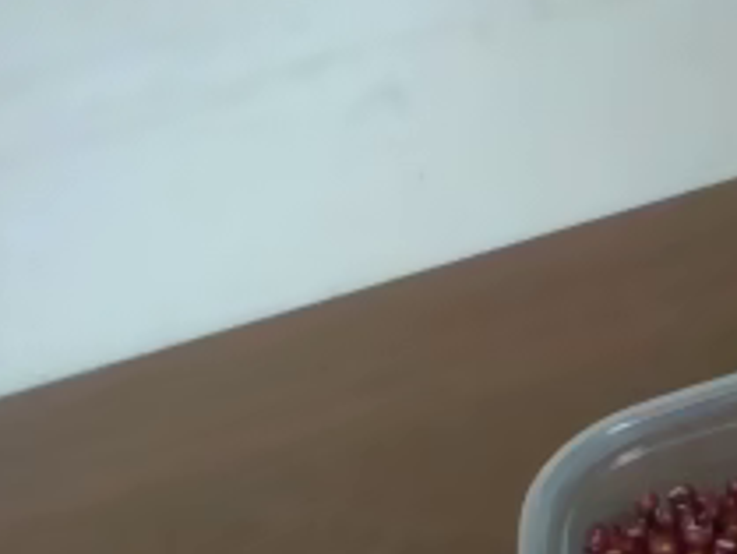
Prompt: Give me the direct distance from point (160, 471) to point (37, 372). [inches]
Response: Just about 7 in.

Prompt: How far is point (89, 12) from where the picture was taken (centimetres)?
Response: About 61 cm from the camera.

